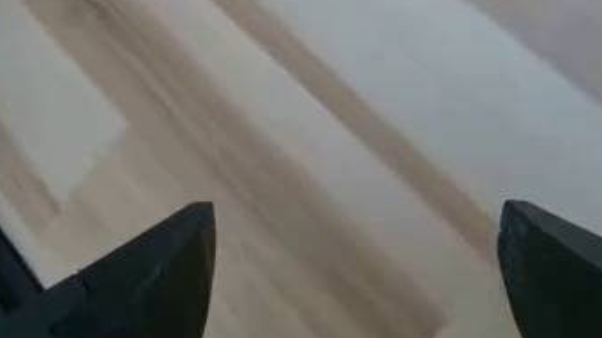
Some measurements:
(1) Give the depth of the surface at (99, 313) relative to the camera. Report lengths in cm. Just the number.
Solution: 6.6
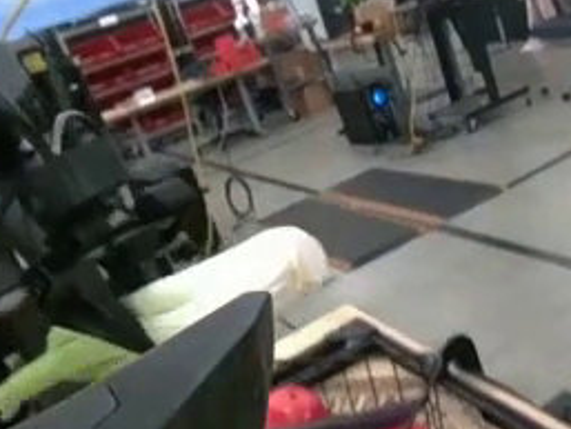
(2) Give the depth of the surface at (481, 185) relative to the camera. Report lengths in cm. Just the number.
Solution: 433.5
